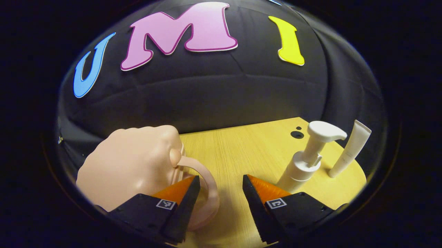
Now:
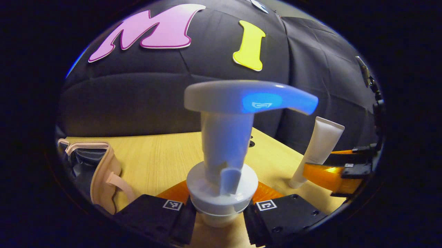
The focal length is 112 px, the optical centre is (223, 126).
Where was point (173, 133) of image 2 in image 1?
[232, 128]
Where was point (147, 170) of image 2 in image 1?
[215, 164]
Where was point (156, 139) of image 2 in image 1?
[217, 135]
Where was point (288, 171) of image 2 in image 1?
[330, 162]
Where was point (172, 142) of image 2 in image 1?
[233, 137]
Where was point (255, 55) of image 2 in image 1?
[296, 51]
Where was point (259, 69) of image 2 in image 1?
[302, 63]
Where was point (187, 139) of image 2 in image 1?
[244, 132]
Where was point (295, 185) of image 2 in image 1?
[333, 175]
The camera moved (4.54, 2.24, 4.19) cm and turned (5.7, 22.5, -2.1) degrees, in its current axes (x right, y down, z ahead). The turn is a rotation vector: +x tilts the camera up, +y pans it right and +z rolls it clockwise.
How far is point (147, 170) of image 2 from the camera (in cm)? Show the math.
In image 1: (215, 164)
Lens distortion: too large to triangulate
Depth by eye ~ 19.4 cm
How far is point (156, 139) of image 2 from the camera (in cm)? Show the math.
In image 1: (217, 135)
Lens distortion: too large to triangulate
Depth by eye ~ 32.8 cm
